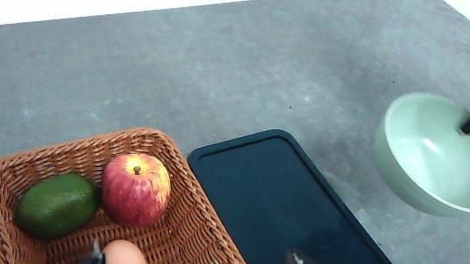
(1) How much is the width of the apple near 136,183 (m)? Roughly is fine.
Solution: About 0.07 metres.
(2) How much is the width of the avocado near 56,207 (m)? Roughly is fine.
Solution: About 0.06 metres.
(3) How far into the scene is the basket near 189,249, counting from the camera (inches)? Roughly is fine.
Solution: About 16 inches.
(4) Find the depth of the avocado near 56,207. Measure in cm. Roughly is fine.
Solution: About 38 centimetres.
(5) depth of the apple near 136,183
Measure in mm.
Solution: About 387 millimetres.
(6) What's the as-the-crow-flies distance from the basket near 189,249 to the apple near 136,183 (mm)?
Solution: About 91 millimetres.
